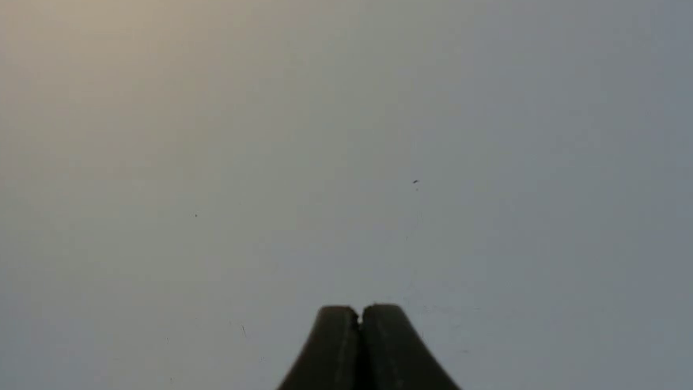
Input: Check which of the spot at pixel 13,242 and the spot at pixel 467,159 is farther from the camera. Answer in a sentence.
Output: It would be the spot at pixel 13,242.
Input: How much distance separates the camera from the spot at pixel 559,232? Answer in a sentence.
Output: That's 58.0 centimeters.
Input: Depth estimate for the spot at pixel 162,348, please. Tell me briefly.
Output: About 76.6 centimeters.
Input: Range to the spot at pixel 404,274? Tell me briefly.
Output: Around 63.8 centimeters.
